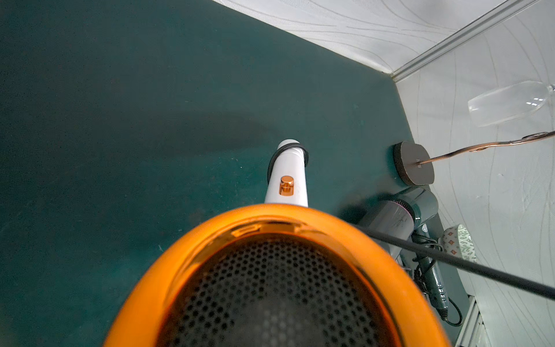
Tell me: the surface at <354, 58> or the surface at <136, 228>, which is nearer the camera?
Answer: The surface at <136, 228>
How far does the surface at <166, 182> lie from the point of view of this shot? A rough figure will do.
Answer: About 0.21 m
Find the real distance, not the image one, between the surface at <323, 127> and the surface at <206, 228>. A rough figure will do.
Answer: About 0.35 m
